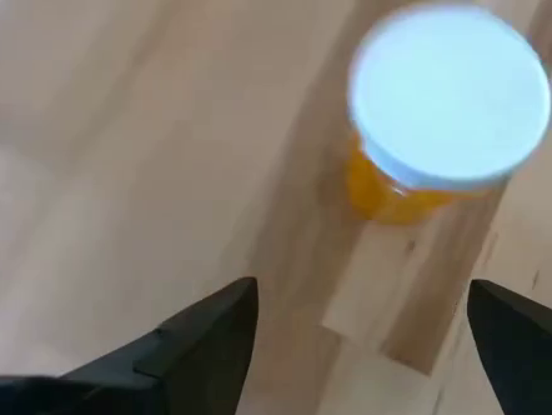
* **the bottle at (450, 93) L/R:** right
* **TCP vertical move in camera frame for the bottle at (450, 93):** up
